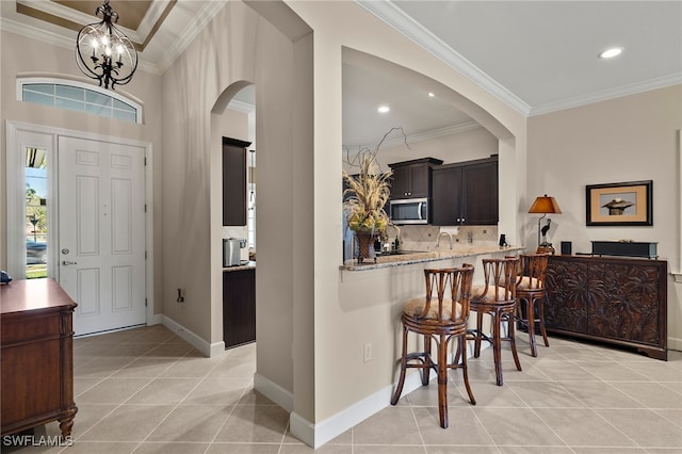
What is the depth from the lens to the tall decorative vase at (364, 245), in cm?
220.5
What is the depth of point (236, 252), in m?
3.514
